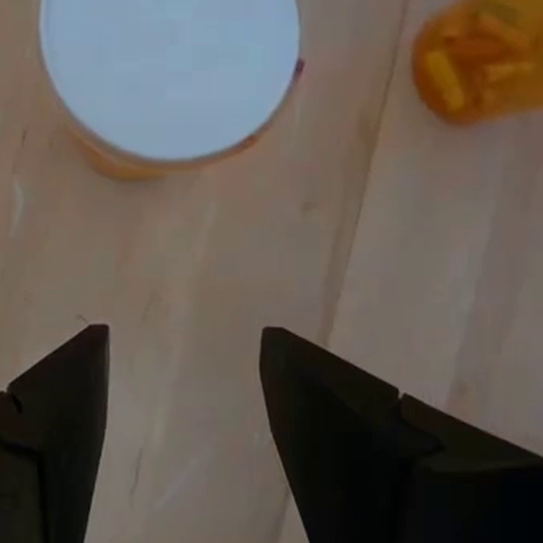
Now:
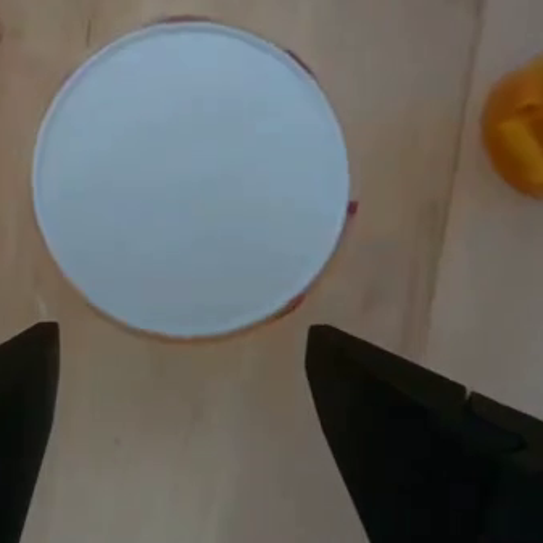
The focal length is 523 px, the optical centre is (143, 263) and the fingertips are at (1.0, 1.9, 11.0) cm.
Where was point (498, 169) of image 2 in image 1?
[422, 95]
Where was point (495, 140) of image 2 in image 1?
[421, 69]
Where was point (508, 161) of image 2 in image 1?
[430, 88]
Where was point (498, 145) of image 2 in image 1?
[424, 73]
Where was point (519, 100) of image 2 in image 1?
[443, 32]
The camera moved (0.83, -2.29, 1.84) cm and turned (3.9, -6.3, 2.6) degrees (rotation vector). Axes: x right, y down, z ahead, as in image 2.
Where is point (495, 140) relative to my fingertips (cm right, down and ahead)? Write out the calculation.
Match in image 1: (421, 69)
Lens distortion: small
Without the rotation = (421, 69) rotated by (-3.9, 6.3, -2.6) degrees = (483, 83)
Parallax in y = 83 - 140 = -57 px
Pixels from centre = 83 - 263 = -180 px
Depth = (focal length * move down - pixels from centre * move ahead) / parallax = (523 * (-2.29) - (-180) * 1.84) / (-57) = (-1197.67 - (-331.2)) / (-57) = -866.47 / (-57) = 15.2 cm
Right of the camera ≈ 10.4 cm
Down from the camera ≈ -3.6 cm
Offset = (right, down, depth) - fingertips = (10.4, -3.6, 15.2) - (1.0, 1.9, 11.0) = (9.4, -5.5, 4.2) cm
Would the fingertips close on that exact spot? no
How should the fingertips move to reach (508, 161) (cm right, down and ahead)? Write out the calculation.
Match in image 1: (430, 88)
Lens distortion: small
Without the rotation = (430, 88) rotated by (-3.9, 6.3, -2.6) degrees = (494, 102)
Parallax in y = 102 - 161 = -59 px
Pixels from centre = 102 - 263 = -161 px
Depth = (focal length * move down - pixels from centre * move ahead) / parallax = (523 * (-2.29) - (-161) * 1.84) / (-59) = (-1197.67 - (-296.24)) / (-59) = -901.43 / (-59) = 15.3 cm
Right of the camera = (x - centre x) * depth / focal length = (508 - 143) * 15.3 / 523 = 10.7 cm
Down from the camera = (y - centre y) * depth / focal length = (161 - 263) * 15.3 / 523 = -3.0 cm
Offset = (right, down, depth) - fingertips = (10.7, -3.0, 15.3) - (1.0, 1.9, 11.0) = (9.7, -4.9, 4.3) cm
Would the fingertips close on that exact spot? no
